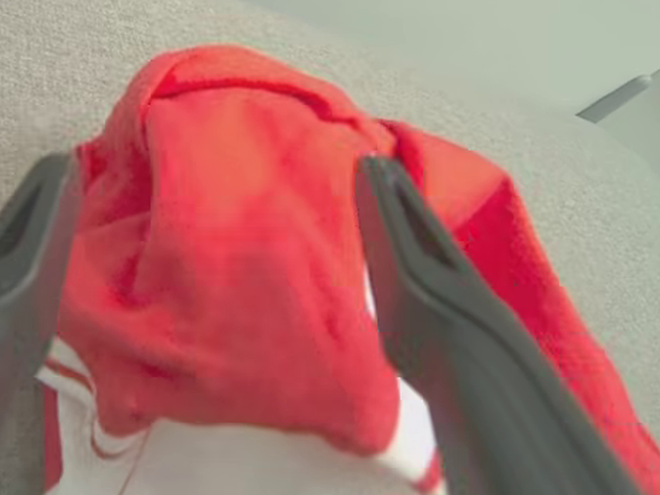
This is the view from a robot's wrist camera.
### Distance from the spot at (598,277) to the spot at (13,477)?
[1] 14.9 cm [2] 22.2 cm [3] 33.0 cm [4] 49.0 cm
3

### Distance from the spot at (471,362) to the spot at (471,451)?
0.9 cm

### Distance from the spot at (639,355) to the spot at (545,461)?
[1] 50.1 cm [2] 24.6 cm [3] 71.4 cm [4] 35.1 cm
4

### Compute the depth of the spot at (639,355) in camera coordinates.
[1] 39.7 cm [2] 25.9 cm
1

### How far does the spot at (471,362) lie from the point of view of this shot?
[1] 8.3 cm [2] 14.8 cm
1

